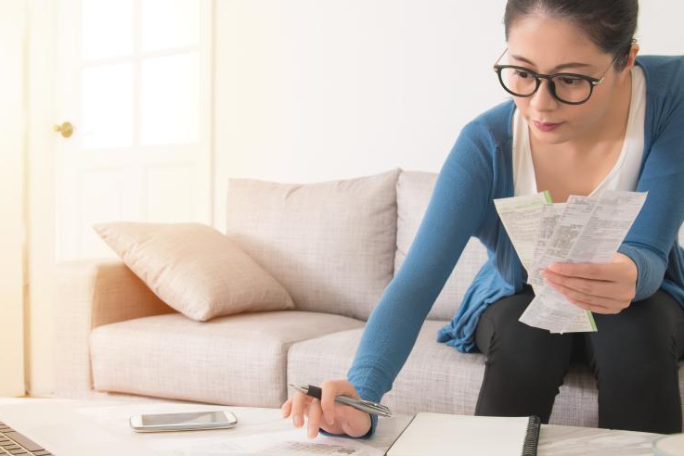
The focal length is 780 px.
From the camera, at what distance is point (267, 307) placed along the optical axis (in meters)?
2.24

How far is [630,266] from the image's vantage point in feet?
3.48

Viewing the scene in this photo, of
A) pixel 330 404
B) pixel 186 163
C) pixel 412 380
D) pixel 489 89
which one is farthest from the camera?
pixel 186 163

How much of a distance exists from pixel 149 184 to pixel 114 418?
7.16 feet

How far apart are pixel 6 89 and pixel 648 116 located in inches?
104

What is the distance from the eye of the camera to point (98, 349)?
2056 mm

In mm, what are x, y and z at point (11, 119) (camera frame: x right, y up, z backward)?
(-1345, 443, -3165)

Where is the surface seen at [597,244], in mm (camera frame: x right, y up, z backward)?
(311, -20, -965)

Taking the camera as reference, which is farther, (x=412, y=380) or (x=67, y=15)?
(x=67, y=15)

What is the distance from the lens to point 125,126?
319cm

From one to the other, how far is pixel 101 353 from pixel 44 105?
1628 mm

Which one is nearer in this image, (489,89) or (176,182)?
(489,89)

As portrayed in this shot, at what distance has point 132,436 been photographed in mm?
922

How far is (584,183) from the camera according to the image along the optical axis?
1331 millimetres

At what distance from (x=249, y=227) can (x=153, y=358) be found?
0.62 meters

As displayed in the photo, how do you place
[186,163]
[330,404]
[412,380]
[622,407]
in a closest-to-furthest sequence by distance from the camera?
[330,404], [622,407], [412,380], [186,163]

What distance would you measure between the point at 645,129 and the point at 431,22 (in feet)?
4.57

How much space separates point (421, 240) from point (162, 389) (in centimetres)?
101

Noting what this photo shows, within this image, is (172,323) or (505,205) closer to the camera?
(505,205)

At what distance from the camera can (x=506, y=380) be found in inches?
49.4

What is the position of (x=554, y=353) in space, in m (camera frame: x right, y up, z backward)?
(0.35, -0.21, -1.29)

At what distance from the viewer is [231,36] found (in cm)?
296

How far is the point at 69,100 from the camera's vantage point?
10.8ft
